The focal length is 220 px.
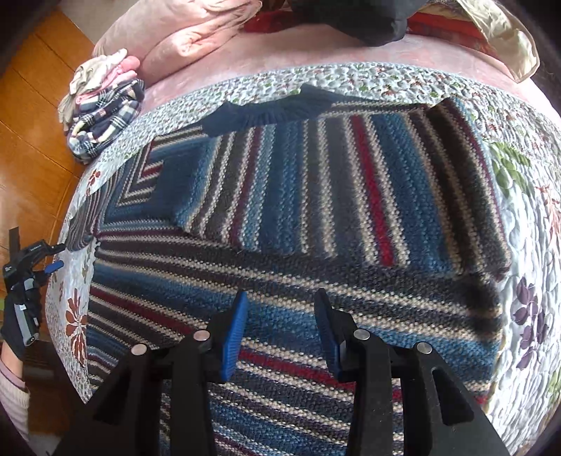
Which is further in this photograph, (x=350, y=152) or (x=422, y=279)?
(x=350, y=152)

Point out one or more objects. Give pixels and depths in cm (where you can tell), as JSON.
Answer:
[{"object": "striped sweater", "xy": [315, 217], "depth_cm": 16.5}, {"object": "pink blanket", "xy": [182, 35]}]

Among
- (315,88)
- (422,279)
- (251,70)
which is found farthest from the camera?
(251,70)

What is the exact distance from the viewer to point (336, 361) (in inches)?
2.70

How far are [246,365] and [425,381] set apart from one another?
0.138m

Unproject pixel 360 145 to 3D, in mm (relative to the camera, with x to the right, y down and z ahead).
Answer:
(72, -84, 172)

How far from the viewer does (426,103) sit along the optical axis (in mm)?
183

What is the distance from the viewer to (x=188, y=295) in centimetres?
19.0

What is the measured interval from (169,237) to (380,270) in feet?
0.702

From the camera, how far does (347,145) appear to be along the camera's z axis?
0.177 metres

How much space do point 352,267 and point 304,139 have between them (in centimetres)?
12.9

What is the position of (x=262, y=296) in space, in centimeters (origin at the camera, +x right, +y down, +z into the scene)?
(-1.5, 4.5, 16.5)

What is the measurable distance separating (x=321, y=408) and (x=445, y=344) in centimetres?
10.2

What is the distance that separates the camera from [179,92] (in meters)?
0.415

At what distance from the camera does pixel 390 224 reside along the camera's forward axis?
142 mm

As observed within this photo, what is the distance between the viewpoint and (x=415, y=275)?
13.2 centimetres

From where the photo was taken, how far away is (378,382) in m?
0.050

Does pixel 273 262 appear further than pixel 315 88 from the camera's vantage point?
No
